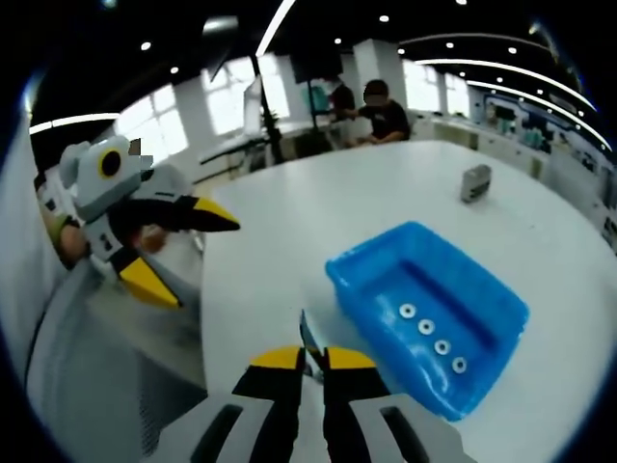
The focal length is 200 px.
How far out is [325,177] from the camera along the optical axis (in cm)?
50.5

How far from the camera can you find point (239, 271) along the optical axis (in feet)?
0.89

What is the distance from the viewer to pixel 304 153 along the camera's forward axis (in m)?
2.43

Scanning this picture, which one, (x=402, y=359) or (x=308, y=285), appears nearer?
(x=402, y=359)

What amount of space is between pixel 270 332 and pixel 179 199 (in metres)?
0.16

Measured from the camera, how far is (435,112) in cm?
368.8

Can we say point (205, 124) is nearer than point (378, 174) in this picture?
No

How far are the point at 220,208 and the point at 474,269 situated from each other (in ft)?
0.80

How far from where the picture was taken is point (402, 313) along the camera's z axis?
0.589ft

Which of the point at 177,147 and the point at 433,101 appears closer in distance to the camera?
the point at 177,147

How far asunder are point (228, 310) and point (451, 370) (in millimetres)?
243

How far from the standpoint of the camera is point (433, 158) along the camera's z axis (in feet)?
1.88

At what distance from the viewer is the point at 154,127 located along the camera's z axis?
8.463ft

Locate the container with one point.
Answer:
(352, 280)

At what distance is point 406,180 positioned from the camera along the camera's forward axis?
436 millimetres

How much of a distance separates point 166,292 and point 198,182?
4341mm

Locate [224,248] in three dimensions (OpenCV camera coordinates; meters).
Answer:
(-0.147, 0.004, 0.323)

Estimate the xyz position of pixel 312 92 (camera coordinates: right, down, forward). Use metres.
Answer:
(0.013, -1.354, 1.426)
